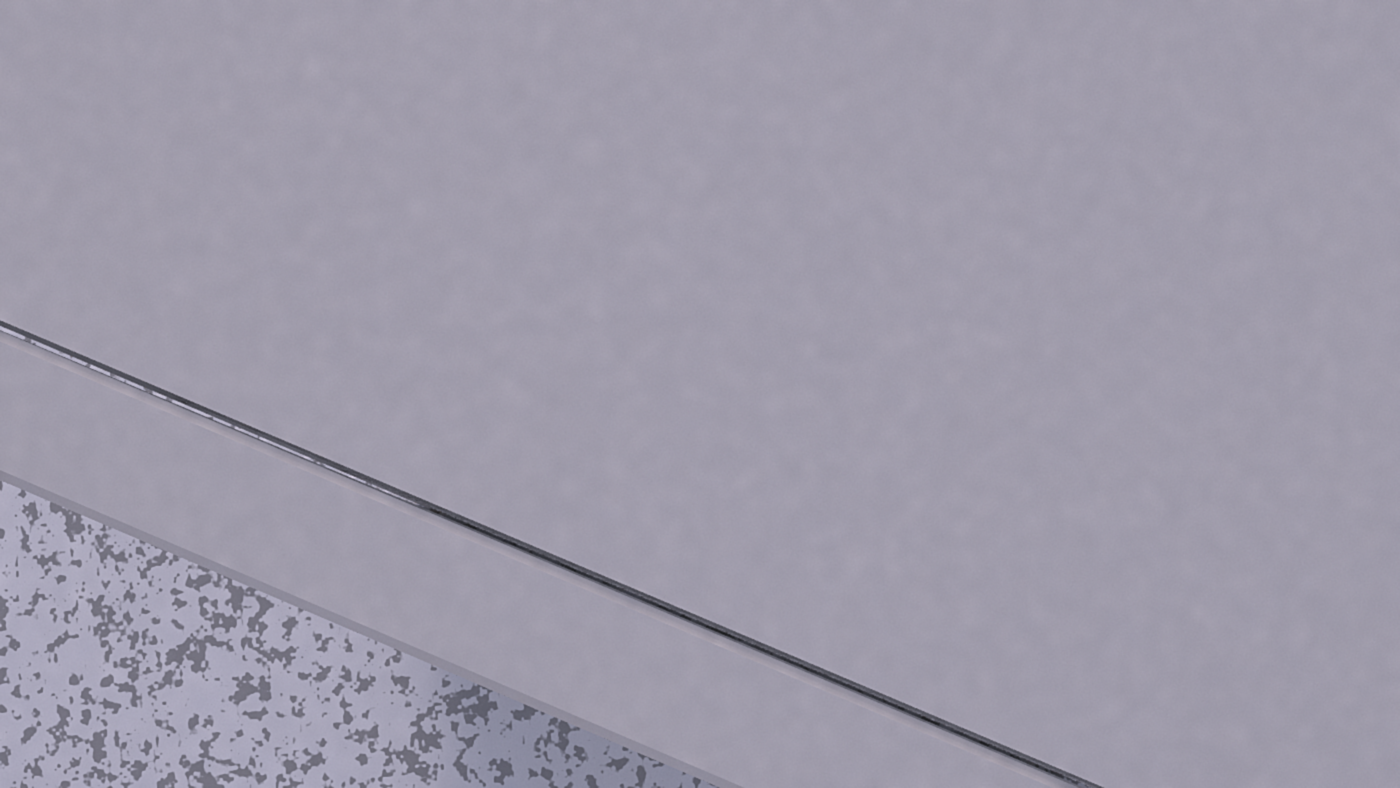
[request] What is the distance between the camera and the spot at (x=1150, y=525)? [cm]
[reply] 25.3
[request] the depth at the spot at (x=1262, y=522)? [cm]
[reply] 25.2
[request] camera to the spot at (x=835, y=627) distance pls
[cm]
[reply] 25.2
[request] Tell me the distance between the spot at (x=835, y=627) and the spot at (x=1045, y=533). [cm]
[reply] 2.3
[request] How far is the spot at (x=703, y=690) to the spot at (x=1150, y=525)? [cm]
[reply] 4.8
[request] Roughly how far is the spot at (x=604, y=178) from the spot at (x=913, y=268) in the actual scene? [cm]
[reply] 3.3
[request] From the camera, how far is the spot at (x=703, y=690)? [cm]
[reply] 25.2
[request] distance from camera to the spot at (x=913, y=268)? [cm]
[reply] 25.6
